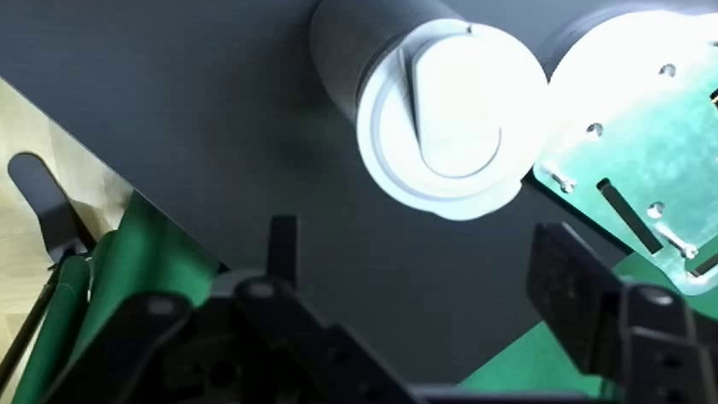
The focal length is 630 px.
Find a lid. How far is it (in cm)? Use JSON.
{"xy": [391, 147], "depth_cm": 27.9}
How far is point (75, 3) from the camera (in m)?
0.476
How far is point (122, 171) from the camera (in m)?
0.532
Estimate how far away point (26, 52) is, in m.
0.488
